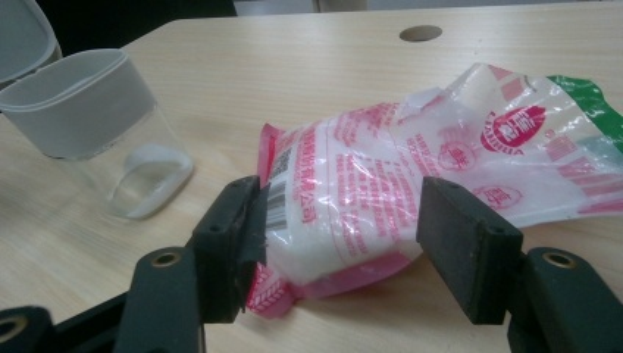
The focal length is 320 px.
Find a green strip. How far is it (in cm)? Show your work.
Location: (582, 90)
Endpoints: (586, 114), (603, 97)
Apparent size = √((603 − 586)² + (114 − 97)²) = 24 px
Physical size ≈ 1.1 cm
Distance = focal length × physical size ÷ apparent size = 320 × 1.1 ÷ 24 = 14.7 cm
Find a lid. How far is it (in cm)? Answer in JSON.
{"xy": [28, 46], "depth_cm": 22.7}
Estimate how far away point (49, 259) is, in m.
0.239
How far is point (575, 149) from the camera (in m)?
0.139
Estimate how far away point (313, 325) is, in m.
0.167
